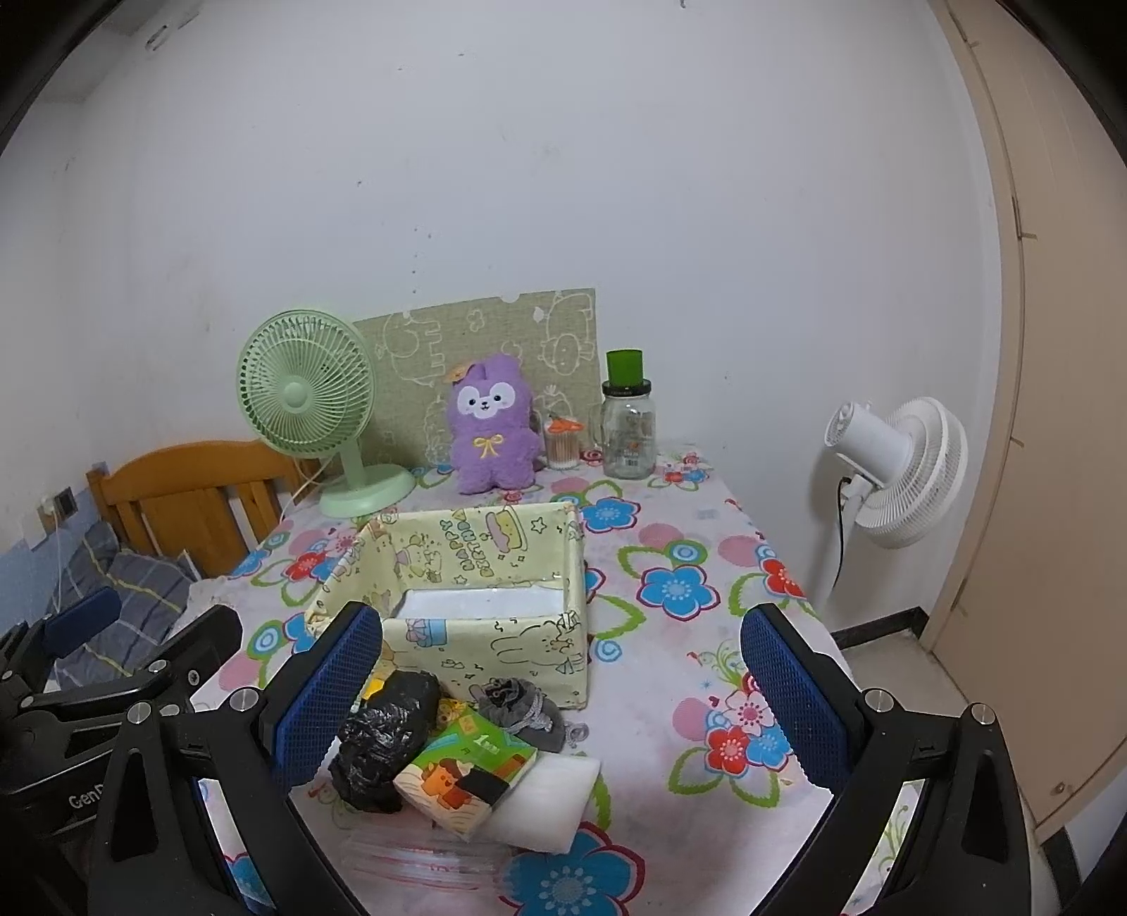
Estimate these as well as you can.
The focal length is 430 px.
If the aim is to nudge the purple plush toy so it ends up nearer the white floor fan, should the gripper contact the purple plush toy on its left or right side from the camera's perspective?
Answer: Left
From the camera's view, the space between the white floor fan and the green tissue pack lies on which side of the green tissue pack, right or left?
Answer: Right
